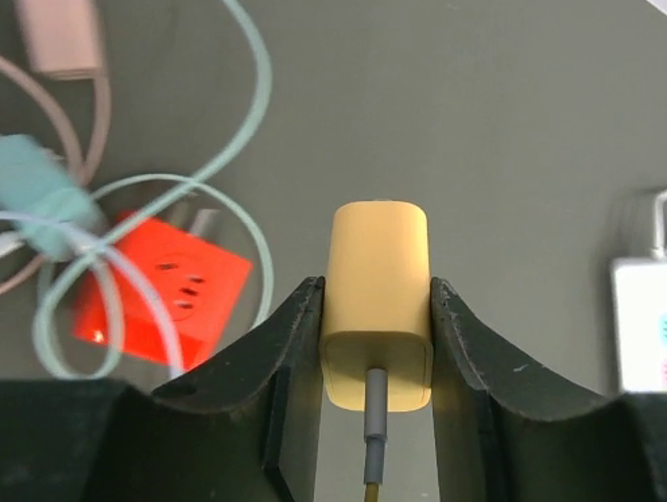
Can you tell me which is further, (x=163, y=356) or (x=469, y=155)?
(x=469, y=155)

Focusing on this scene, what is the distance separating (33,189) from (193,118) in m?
0.100

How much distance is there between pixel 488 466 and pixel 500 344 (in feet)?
0.100

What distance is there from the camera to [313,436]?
0.409 feet

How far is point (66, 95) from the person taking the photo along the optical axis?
27.2 cm

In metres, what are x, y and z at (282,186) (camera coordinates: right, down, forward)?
(-0.031, -0.040, 0.330)

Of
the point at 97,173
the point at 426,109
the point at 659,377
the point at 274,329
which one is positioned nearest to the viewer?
the point at 274,329

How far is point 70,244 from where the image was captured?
0.775ft

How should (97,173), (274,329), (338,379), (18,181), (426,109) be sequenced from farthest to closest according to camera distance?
(426,109), (97,173), (18,181), (338,379), (274,329)

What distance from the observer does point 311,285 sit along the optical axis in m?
0.140

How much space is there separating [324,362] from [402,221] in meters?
0.041

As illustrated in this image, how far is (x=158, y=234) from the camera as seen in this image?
0.789 ft

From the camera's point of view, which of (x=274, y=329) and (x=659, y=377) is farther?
(x=659, y=377)

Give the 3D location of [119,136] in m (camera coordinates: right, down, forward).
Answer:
(-0.114, -0.061, 0.285)

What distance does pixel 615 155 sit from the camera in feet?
1.577

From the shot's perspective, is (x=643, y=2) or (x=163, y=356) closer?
(x=163, y=356)

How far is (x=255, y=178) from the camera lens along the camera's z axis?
32.1cm

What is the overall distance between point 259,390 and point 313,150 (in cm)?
27.5

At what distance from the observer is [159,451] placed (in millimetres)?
49

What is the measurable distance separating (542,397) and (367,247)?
0.071 meters

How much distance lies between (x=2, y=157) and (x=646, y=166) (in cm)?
53.6

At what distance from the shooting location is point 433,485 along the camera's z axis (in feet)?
1.337

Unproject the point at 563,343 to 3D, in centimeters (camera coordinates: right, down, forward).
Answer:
(20.9, 8.4, 46.6)
